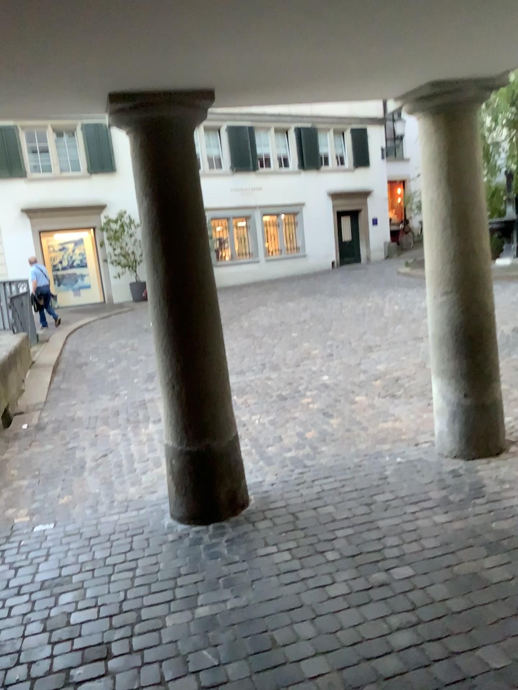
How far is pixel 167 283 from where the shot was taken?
2.92 metres

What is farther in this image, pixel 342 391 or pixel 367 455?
pixel 342 391

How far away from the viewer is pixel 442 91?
319cm

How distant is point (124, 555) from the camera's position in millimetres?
2750

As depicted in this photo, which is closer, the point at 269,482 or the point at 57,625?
the point at 57,625

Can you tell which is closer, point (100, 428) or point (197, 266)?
point (197, 266)

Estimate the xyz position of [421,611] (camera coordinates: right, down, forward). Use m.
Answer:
(0.59, 1.00, 2.07)

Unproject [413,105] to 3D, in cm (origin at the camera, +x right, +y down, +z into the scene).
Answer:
(89, -133, 327)

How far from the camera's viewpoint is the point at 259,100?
10.5 feet

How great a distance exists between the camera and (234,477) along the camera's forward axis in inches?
122

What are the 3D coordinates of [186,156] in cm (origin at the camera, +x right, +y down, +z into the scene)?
(-36, -90, 285)

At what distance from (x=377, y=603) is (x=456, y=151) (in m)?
2.45

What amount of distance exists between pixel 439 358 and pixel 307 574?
1.68m

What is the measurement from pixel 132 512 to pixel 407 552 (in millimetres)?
1560

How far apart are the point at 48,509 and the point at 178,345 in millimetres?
1410

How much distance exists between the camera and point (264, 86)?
9.46 ft

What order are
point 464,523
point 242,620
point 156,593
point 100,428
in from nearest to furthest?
point 242,620 < point 156,593 < point 464,523 < point 100,428

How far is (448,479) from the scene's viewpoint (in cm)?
312

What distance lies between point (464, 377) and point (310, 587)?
172 cm

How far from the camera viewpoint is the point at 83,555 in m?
2.81

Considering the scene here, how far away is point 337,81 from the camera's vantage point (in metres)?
2.90

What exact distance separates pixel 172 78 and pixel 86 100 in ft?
1.50

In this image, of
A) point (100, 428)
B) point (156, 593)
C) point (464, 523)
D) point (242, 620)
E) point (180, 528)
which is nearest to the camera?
point (242, 620)
